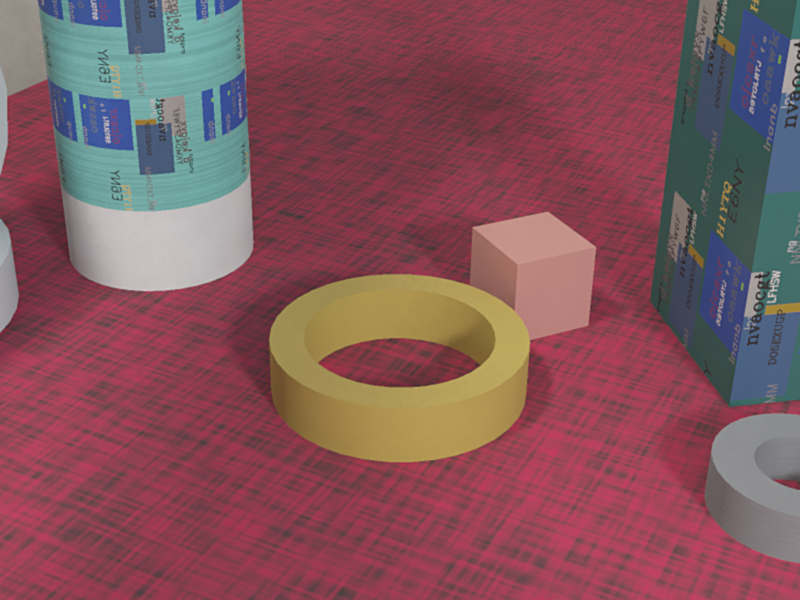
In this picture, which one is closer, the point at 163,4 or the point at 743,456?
the point at 743,456

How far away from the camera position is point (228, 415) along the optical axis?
49.8 cm

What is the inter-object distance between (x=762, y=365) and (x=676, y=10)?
55.1 cm

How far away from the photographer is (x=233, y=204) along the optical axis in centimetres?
58.8

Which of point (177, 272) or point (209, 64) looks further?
point (177, 272)

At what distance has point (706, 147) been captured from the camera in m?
0.51

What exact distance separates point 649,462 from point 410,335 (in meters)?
0.12

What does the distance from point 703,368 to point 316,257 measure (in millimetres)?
194

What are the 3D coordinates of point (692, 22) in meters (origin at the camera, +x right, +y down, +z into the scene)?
(0.117, -0.111, 0.510)

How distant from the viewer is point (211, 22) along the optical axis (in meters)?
0.54

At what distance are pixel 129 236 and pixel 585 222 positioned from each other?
231 mm

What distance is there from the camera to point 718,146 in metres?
0.50

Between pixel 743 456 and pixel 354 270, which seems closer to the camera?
pixel 743 456

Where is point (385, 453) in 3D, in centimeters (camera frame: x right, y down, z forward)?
(-0.5, 5.7, 47.1)

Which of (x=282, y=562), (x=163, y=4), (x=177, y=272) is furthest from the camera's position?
(x=177, y=272)

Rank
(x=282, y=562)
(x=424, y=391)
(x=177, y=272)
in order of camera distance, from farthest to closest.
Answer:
(x=177, y=272) → (x=424, y=391) → (x=282, y=562)

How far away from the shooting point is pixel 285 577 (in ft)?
1.37

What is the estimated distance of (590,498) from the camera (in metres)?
0.46

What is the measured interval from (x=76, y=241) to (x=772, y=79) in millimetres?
317

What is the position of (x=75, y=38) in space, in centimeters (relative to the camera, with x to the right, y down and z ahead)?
(-13.5, -10.9, 53.2)

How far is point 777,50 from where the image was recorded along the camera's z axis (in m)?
0.44

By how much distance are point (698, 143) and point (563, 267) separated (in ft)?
0.25

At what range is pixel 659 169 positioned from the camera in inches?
28.16
